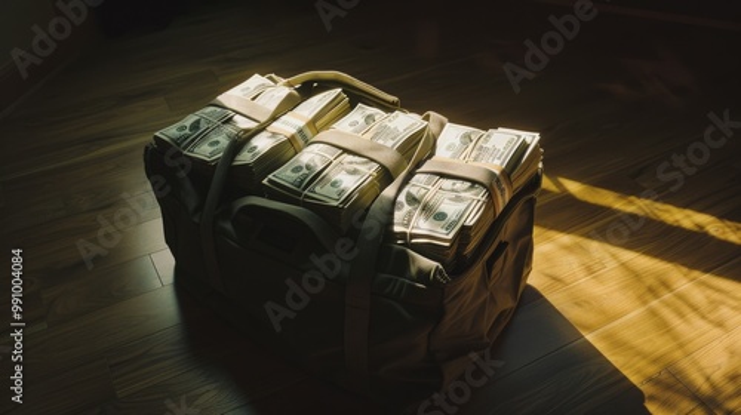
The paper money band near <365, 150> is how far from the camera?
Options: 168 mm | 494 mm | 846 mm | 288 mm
846 mm
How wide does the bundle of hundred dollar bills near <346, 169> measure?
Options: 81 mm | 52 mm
81 mm
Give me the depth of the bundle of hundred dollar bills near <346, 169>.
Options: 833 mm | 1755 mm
833 mm
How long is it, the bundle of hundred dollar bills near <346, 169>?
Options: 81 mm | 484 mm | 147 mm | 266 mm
147 mm
